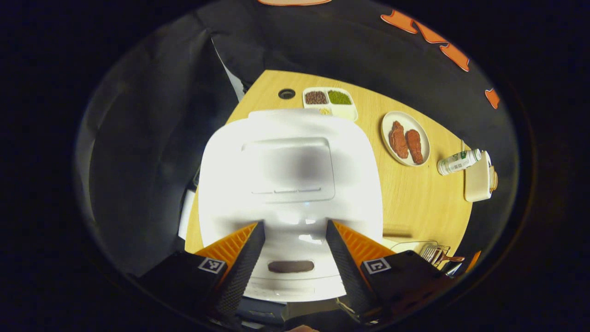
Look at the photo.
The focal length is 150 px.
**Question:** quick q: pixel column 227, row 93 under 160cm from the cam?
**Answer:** yes

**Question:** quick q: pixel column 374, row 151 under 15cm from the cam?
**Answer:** no

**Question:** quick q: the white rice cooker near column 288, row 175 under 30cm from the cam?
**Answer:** yes

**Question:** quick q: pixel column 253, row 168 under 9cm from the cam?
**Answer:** no

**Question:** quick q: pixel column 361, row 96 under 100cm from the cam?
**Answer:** yes

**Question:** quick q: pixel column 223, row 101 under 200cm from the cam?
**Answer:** yes

